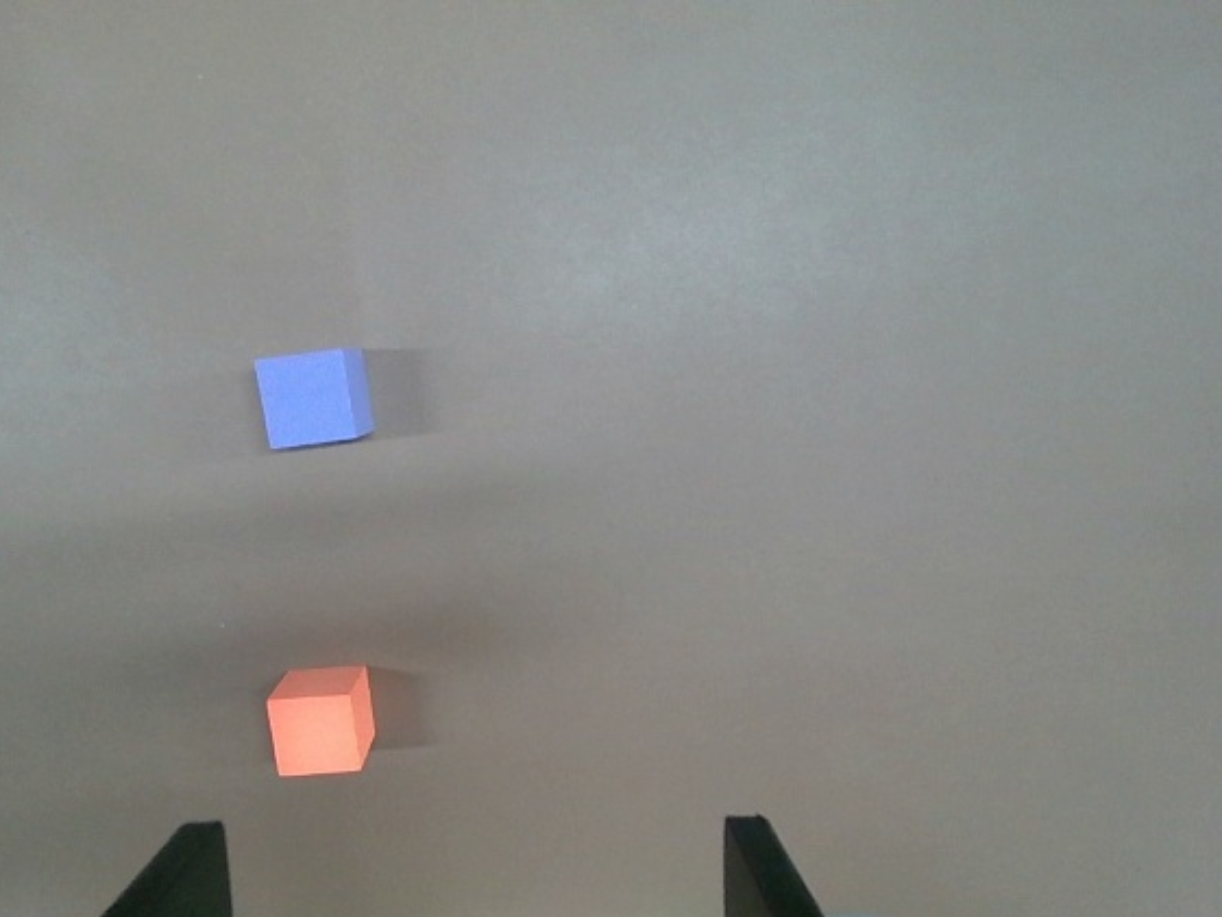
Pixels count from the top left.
From the image, the width of the small light sky-blue matte cube is estimated at 7.0 centimeters.
The small light sky-blue matte cube is at a depth of 56.3 centimeters.
The range from the camera to the orange block is 61.3 centimeters.
